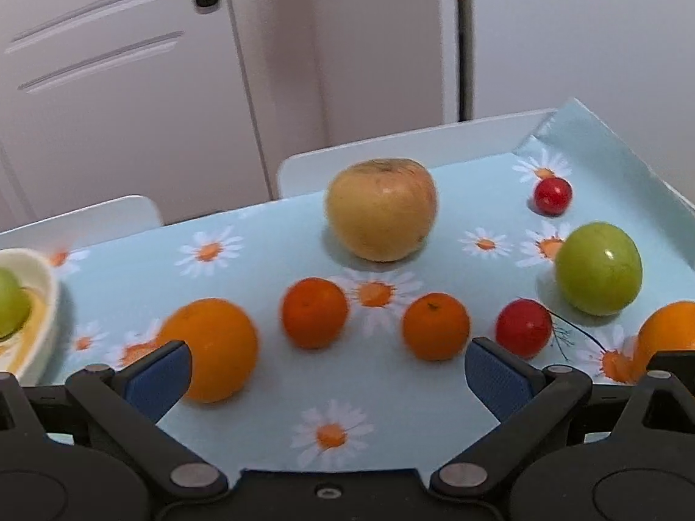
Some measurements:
**If the red tomato near column 521, row 328 were nudged toward the picture's centre line, which way would it travel, right or left? Return JSON.**
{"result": "left"}

**If the large orange near column 219, row 349 were slid straight toward the red tomato near column 521, row 328, would it move right or left across the image? Return JSON.**
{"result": "right"}

**Drawing a vertical line through the big yellow apple near column 381, row 209, how many of the large orange near column 219, row 349 and the big yellow apple near column 381, row 209 lie strictly to its right in the picture: none or one? Return JSON.**
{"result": "none"}

**Suppose the lens faces south horizontally: is the cream bowl near column 49, row 297 more to the east or west of the image centre? Return JSON.**
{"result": "east"}

